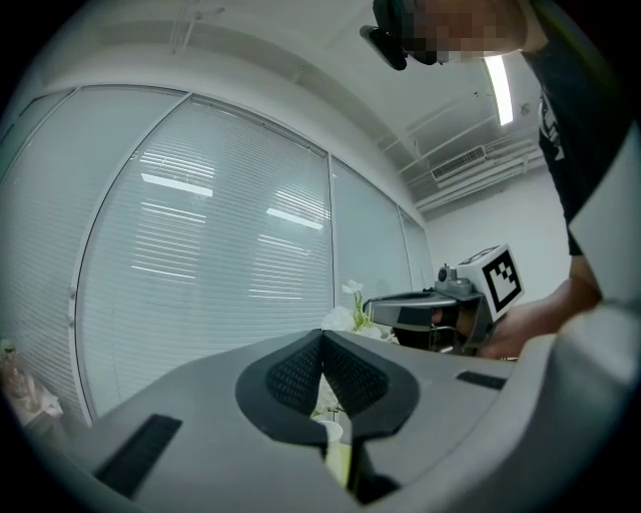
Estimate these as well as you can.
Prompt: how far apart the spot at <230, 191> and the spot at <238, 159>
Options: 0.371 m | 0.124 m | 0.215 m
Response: 0.215 m

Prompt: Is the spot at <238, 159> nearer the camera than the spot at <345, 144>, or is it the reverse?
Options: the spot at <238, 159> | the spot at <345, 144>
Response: the spot at <238, 159>

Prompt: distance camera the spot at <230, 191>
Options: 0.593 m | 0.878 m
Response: 0.593 m

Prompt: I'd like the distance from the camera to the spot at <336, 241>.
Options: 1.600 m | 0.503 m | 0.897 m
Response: 0.897 m

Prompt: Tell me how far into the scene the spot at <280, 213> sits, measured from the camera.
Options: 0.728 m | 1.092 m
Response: 0.728 m

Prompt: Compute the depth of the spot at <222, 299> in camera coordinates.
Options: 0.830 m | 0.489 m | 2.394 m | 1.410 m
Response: 0.489 m

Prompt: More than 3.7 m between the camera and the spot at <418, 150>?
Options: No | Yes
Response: No

